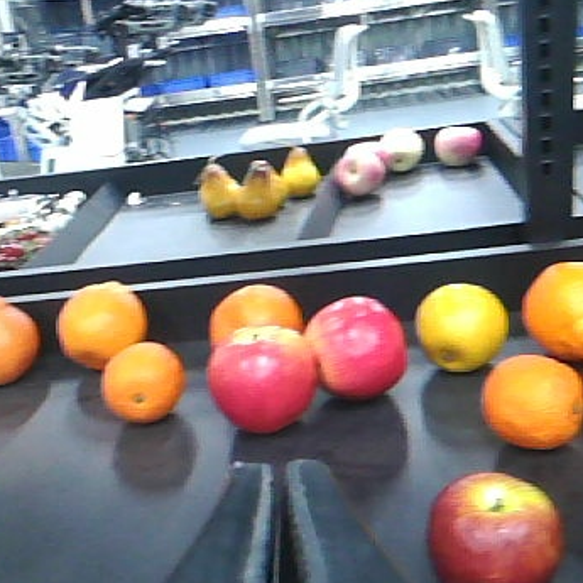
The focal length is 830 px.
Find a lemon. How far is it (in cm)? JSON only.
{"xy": [462, 321], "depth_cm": 76.8}
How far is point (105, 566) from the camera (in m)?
0.597
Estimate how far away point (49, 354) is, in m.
0.996
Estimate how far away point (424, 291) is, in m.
0.937
